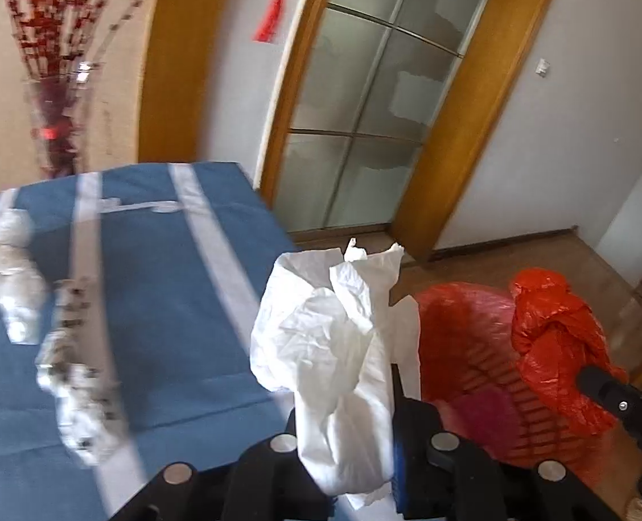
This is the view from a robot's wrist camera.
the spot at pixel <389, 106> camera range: 141 centimetres
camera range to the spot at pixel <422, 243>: 176 centimetres
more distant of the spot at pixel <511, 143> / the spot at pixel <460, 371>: the spot at pixel <511, 143>
